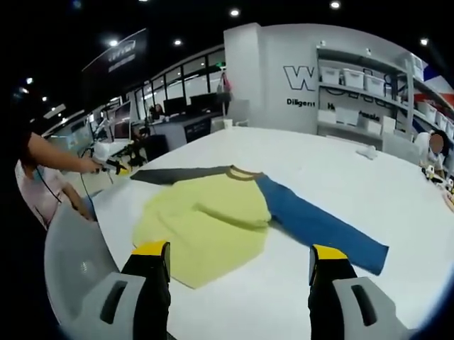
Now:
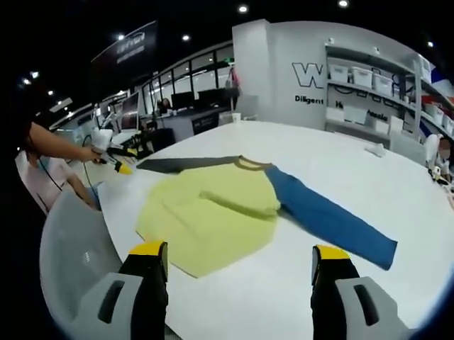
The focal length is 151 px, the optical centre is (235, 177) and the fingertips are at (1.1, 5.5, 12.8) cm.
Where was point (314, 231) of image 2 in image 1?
[305, 240]
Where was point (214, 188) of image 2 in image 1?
[207, 199]
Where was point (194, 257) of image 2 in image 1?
[190, 269]
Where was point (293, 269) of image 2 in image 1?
[284, 278]
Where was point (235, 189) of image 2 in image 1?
[227, 201]
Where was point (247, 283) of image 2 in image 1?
[242, 292]
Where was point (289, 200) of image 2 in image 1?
[280, 210]
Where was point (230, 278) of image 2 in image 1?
[226, 287]
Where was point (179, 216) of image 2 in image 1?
[174, 228]
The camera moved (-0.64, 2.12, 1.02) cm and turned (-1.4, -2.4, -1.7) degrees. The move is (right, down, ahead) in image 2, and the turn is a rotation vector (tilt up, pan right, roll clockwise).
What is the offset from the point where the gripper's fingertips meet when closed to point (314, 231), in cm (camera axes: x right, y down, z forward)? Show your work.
In image 1: (305, 240)
Lens distortion: too large to triangulate
Estimated depth ≈ 25.3 cm
Right of the camera ≈ 15.5 cm
Down from the camera ≈ 10.6 cm
Offset = (right, down, depth) − fingertips = (15.5, 10.6, 25.3) − (1.1, 5.5, 12.8) = (14.4, 5.1, 12.5) cm
Is that point where the fingertips would close? no
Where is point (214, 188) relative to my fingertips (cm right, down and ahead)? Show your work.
In image 1: (207, 199)
Lens distortion: small
With the camera's turn undone = (207, 199) rotated by (1.4, 2.4, 1.7) degrees = (213, 194)
Shift in y = 194 − 188 = 6 px, too small to triangulate
Estimated depth ≈ 38.2 cm
Right of the camera = (x − centre x) × depth / focal length = (214 − 235) × 38.2 / 151 = -5.3 cm
Down from the camera = (y − centre y) × depth / focal length = (188 − 177) × 38.2 / 151 = 2.8 cm
Offset = (right, down, depth) − fingertips = (-5.3, 2.8, 38.2) − (1.1, 5.5, 12.8) = (-6.4, -2.7, 25.4) cm
Is that point where the fingertips would close? no
